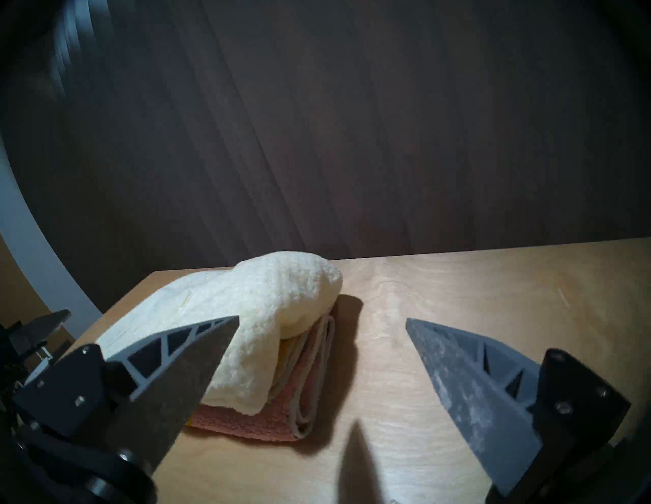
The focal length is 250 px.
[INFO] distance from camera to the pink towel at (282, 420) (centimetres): 16.4
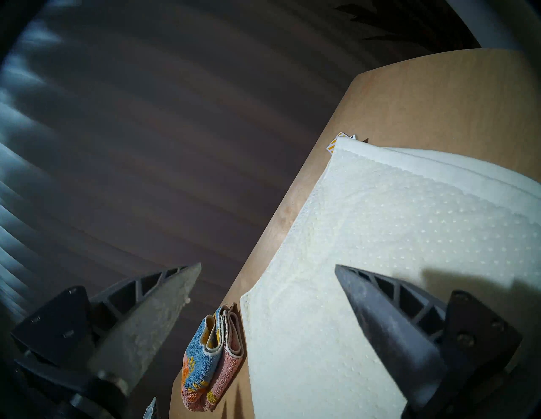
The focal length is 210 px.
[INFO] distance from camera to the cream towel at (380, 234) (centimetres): 19.3
